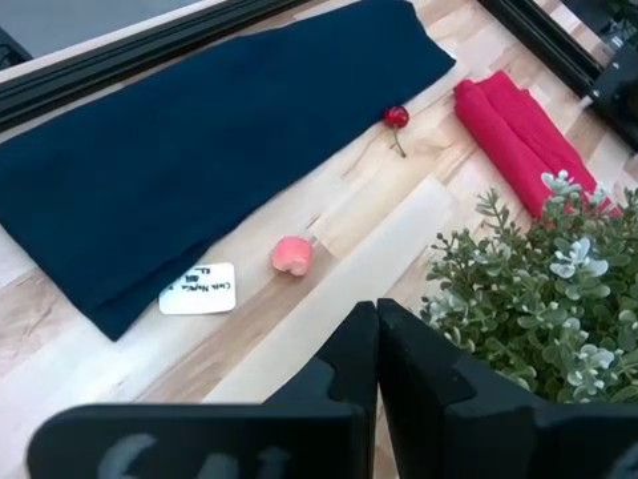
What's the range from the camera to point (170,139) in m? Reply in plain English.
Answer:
Depth: 0.336 metres.
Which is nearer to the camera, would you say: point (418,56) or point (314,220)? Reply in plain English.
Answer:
I'd say point (314,220).
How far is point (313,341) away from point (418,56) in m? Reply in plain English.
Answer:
Looks like 0.358 metres.
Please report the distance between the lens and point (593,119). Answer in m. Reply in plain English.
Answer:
0.591 metres, roughly.
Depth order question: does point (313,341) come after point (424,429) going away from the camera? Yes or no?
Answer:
yes
